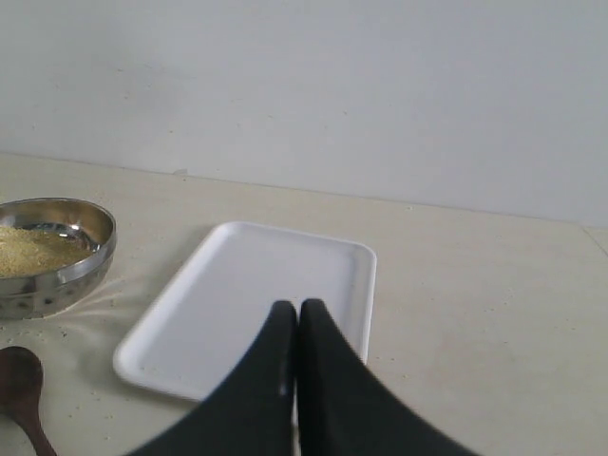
The steel bowl at (28, 296) is at a depth of 369 mm.
To be level with the white tray at (205, 318), the gripper must still advance 268 mm.
Getting the TCP in line with the spoon at (20, 365) takes 206 mm left and 160 mm down.
The lateral offset of the steel bowl at (28, 296) from the gripper fingertips is 210 mm left.
Projected onto the approach axis, the distance from the fingertips to the spoon at (20, 365) comes to 189 mm.
